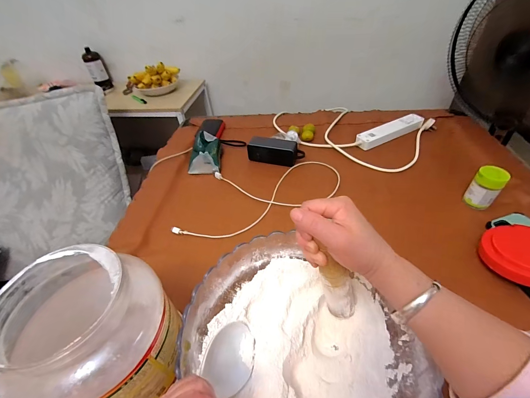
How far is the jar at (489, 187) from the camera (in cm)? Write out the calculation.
Edges: (499, 167), (470, 206)
True size ≈ 10.0 cm
Apparent size = √((499 − 470)² + (206 − 167)²) = 49 px
Focal length ≈ 260 px
Depth = focal length × true size / apparent size = 260 × 10.0 / 49 = 53.1 cm
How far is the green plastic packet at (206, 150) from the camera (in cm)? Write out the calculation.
Edges: (204, 130), (204, 174)
True size ≈ 12.1 cm
Apparent size = 174 − 130 = 44 px
Depth = focal length × true size / apparent size = 260 × 12.1 / 44 = 71.5 cm
